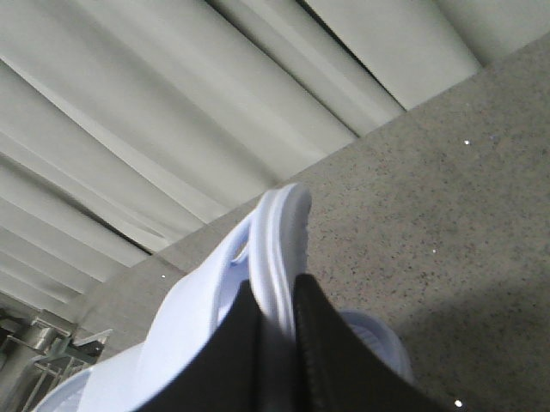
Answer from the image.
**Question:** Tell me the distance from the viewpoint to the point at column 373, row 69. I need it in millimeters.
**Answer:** 496 millimetres.

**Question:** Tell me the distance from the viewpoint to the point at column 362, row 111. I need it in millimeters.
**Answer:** 550 millimetres.

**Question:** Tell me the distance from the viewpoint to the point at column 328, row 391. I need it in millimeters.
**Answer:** 65 millimetres.

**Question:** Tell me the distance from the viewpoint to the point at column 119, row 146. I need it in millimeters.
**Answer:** 689 millimetres.

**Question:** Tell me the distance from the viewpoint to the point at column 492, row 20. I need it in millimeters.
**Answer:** 447 millimetres.

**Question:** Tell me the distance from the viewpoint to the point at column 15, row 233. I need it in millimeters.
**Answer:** 971 millimetres.

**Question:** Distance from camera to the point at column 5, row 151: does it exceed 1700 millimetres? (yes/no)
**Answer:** No.

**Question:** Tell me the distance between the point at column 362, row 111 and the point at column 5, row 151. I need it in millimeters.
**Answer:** 635 millimetres.

